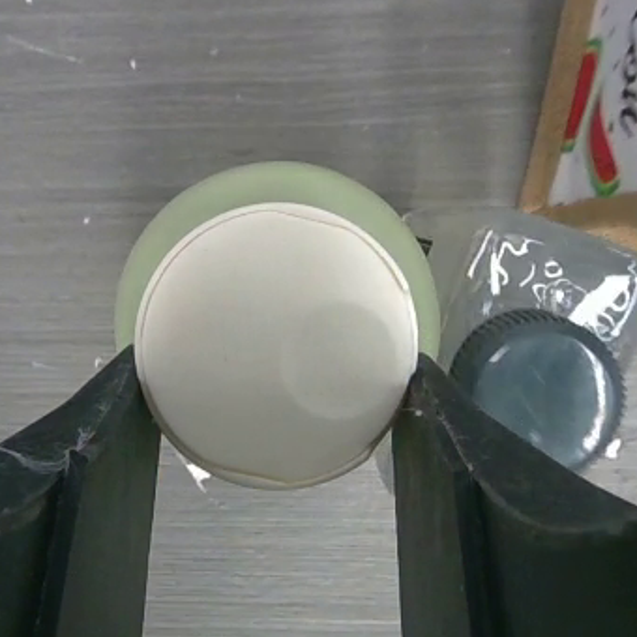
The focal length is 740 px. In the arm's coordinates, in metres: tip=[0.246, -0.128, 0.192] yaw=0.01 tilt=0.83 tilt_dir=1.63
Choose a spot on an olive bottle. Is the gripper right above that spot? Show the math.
Olive bottle: at (274, 340)
Where the gripper would land: (272, 367)
Offset right in the image ≈ 0.002 m
Offset up in the image ≈ 0.008 m
Image right, in the arm's axes = (cos(yaw), sin(yaw)) = (cos(0.01), sin(0.01)) = (1.000, 0.010)
Image up, in the arm's axes = (-sin(yaw), cos(yaw)) = (-0.010, 1.000)
Move = offset right · image right + offset up · image up = 0.002 · (1.000, 0.010) + 0.008 · (-0.010, 1.000) = (0.002, 0.008) m
Goal = tip + move = (0.246, -0.128) + (0.002, 0.008) = (0.248, -0.120) m
Length of the move = √(0.002² + 0.008²) = 0.008 m
Lined up (within 0.02 m)? 0.008 < 0.02, so yes
